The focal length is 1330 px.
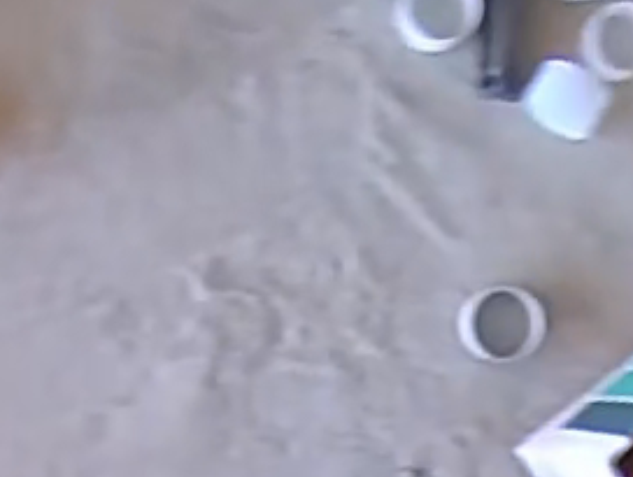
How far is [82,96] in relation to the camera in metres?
0.499

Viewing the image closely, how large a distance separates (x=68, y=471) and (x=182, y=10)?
17.7cm

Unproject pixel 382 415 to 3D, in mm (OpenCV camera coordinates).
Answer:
(25, 67, 499)

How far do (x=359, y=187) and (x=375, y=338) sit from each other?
57mm

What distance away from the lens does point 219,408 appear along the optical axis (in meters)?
0.493

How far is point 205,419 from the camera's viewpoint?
492 millimetres

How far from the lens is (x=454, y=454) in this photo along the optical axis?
1.640 feet

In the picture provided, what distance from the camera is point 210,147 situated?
0.501 m

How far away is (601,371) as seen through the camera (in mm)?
504

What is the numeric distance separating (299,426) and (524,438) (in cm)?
8.6

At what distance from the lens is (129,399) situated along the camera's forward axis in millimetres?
489

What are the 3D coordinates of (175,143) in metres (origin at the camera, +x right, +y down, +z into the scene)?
(-0.053, -0.036, 0.500)

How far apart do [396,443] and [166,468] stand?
0.285ft

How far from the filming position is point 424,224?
1.653ft

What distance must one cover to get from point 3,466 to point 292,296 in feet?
0.401

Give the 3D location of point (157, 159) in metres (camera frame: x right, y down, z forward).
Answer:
(-0.059, -0.029, 0.499)

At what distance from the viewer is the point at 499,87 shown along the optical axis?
19.79 inches
